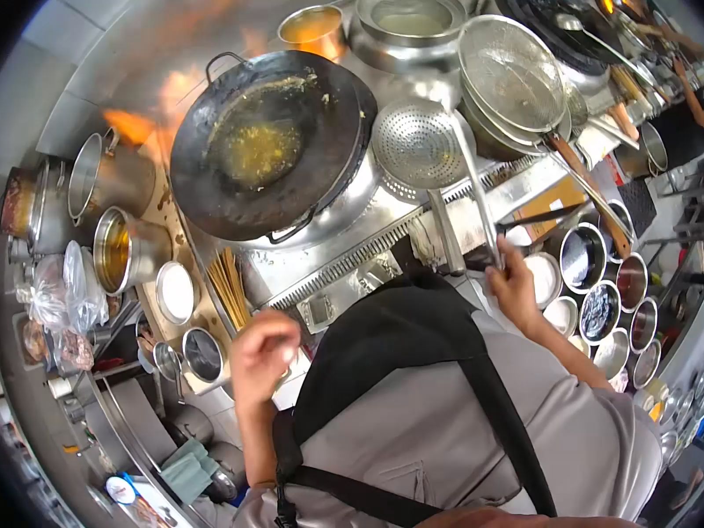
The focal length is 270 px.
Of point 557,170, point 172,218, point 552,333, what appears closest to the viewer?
point 552,333

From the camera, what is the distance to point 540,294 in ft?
1.608

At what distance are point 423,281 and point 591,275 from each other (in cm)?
45.6

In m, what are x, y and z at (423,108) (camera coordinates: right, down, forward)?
(0.170, -0.381, 0.561)

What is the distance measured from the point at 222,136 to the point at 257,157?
4.81 inches

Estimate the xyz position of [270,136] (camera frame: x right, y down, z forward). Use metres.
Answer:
(-0.194, -0.299, 0.564)

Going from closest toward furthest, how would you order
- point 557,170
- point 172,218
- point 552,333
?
point 552,333
point 557,170
point 172,218

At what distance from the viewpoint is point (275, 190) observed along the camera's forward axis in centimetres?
56.0

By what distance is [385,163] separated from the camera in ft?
1.882

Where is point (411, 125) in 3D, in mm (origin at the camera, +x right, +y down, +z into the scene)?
(141, -341, 587)

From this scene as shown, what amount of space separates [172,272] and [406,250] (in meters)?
0.609

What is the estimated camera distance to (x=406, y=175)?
0.587 metres

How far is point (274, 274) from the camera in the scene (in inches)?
27.35

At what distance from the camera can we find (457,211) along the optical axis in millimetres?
522

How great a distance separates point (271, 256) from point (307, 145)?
0.999 ft

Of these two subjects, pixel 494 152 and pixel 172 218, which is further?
pixel 172 218

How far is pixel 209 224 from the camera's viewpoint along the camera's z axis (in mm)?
517

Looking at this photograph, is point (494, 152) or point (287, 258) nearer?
point (494, 152)

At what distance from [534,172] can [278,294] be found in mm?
753

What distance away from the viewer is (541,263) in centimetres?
49.5

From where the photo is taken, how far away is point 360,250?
66.2 centimetres

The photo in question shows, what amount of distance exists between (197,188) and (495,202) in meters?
0.677

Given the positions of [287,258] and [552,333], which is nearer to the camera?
[552,333]
